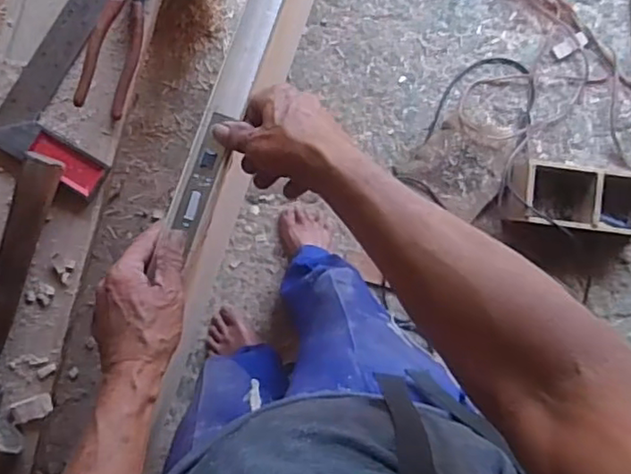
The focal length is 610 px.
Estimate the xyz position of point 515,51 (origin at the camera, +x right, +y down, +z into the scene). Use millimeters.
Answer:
(422, -408, 1344)

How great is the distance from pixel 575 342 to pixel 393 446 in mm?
153

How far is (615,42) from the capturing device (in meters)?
1.376

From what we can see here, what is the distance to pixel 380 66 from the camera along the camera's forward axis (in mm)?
1312

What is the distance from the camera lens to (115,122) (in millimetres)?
574

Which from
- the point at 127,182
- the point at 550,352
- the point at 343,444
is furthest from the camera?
the point at 127,182

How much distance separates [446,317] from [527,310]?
5.1 cm

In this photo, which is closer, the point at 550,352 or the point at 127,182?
the point at 550,352

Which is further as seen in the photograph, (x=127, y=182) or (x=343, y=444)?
(x=127, y=182)

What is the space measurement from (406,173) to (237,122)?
832 mm

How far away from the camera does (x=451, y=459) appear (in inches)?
17.57

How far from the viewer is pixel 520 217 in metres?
1.289

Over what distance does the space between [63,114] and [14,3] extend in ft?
0.405

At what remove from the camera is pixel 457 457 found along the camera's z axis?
45.2 centimetres

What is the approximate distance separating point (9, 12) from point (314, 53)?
811mm

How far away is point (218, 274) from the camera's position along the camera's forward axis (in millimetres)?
1285

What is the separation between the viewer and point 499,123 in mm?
1345

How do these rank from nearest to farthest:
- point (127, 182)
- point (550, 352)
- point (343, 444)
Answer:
point (550, 352)
point (343, 444)
point (127, 182)

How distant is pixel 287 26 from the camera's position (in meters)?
1.265

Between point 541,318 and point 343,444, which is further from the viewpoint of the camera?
point 343,444

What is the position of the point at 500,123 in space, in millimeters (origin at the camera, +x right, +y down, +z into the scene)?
(387, -250, 1347)

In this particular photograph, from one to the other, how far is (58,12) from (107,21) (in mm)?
58

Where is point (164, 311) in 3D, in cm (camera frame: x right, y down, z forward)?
(-12.8, 6.0, 49.6)
